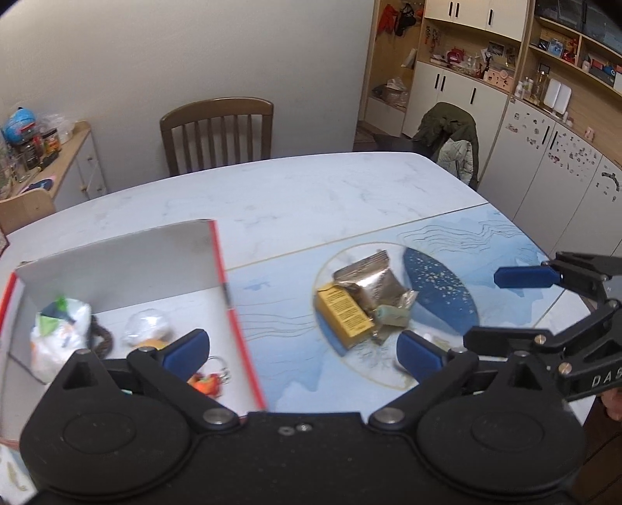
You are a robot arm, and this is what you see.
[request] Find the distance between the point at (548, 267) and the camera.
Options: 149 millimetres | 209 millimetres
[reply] 149 millimetres
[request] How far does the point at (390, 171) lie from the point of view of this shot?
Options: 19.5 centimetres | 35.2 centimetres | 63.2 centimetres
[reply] 63.2 centimetres
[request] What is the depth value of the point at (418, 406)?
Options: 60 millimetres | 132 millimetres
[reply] 60 millimetres
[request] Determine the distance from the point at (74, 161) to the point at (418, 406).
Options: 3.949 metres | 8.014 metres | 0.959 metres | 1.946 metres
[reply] 0.959 metres
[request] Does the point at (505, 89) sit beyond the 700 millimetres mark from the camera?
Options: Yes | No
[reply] Yes
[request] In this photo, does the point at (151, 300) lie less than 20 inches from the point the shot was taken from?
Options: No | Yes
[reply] Yes
